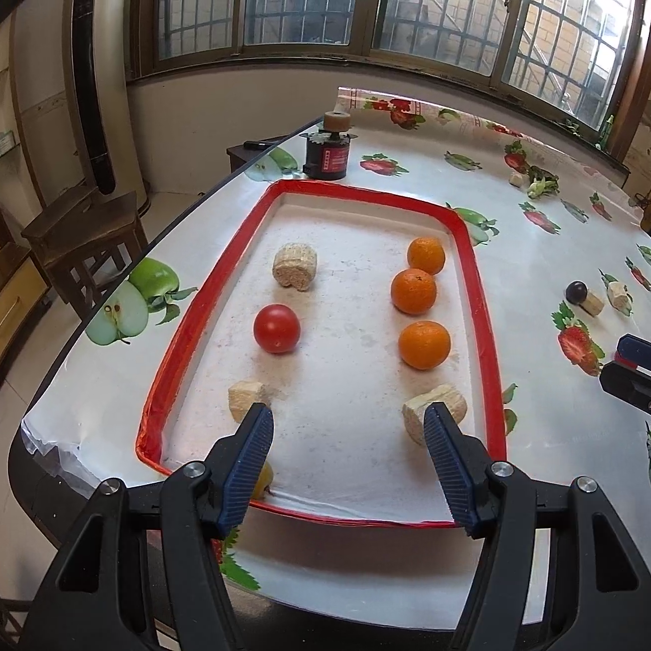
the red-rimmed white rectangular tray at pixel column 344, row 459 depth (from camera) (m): 0.169
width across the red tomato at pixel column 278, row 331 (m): 0.030
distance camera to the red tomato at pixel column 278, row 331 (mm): 190
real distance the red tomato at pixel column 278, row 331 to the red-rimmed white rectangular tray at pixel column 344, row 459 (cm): 8.8
